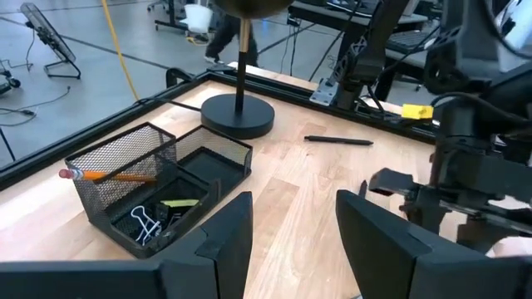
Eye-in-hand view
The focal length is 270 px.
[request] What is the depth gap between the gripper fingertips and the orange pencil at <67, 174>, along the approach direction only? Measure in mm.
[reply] Roughly 106 mm ahead of the tips.
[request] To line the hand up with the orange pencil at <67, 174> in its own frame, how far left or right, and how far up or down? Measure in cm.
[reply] Go 17.8 cm to the left and 3.8 cm down.
